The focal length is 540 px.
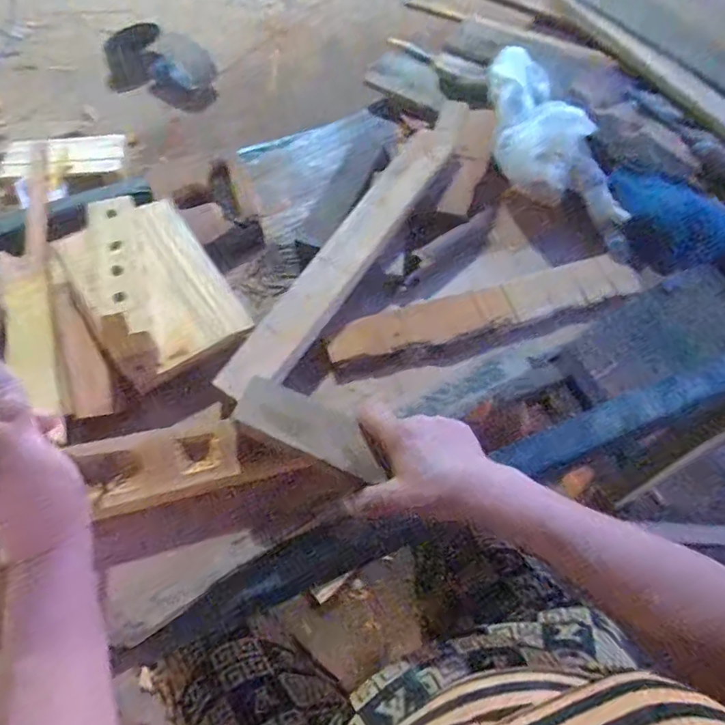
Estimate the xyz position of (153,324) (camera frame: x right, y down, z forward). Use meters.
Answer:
(-0.196, -0.036, 0.507)

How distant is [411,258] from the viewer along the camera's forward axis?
571 mm

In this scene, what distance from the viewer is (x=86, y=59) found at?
2.028m

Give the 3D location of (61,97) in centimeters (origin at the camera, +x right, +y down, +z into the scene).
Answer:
(-108.2, -95.0, 194.0)

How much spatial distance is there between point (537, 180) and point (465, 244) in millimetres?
123

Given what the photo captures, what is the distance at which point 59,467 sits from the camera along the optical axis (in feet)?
0.994

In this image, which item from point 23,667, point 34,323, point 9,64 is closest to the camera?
point 23,667

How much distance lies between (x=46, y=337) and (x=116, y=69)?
1.914 meters

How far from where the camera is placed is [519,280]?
1.805ft

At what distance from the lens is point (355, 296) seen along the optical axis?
21.24 inches

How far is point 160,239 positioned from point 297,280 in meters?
0.149

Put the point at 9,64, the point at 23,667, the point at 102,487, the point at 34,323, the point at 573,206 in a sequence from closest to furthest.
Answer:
the point at 23,667
the point at 102,487
the point at 34,323
the point at 573,206
the point at 9,64

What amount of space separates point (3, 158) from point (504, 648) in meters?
1.957

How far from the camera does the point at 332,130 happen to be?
27.39 inches

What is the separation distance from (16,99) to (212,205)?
182.5cm

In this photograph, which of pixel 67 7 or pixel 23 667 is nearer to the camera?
pixel 23 667

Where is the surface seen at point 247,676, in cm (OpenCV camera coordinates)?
(-10.5, 28.7, 49.4)

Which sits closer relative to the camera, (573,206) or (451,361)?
(451,361)

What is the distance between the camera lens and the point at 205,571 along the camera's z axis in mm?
438

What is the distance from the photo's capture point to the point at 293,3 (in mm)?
2453

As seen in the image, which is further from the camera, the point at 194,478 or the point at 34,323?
the point at 34,323

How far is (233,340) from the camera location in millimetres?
513

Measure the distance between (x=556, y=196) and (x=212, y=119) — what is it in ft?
5.753
